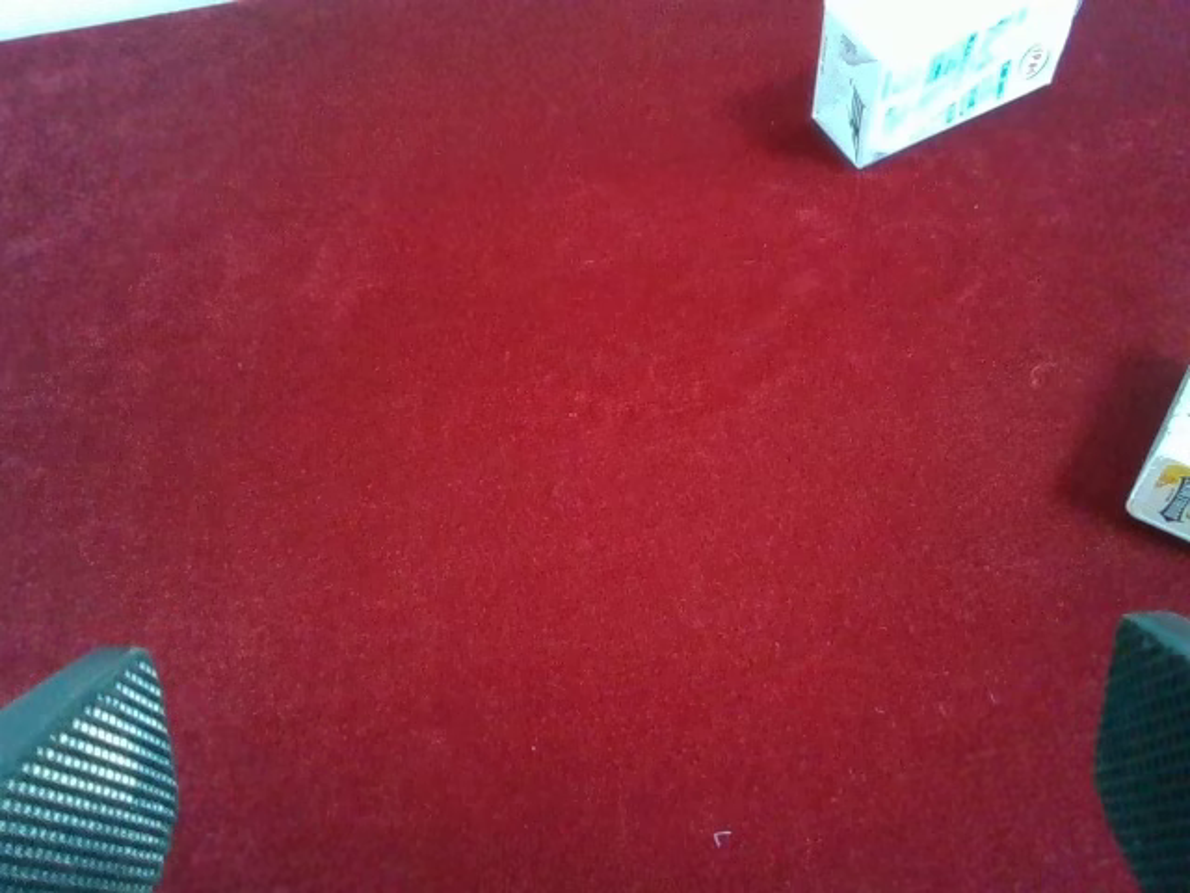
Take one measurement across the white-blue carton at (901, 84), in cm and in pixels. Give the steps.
Physical span ≈ 11.4 cm
Edge pixels: (815, 84), (1047, 84)
Span in the image = 1047 − 815 = 232 px
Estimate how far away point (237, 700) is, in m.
0.389
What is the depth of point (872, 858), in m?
0.347
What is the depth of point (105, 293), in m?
0.500
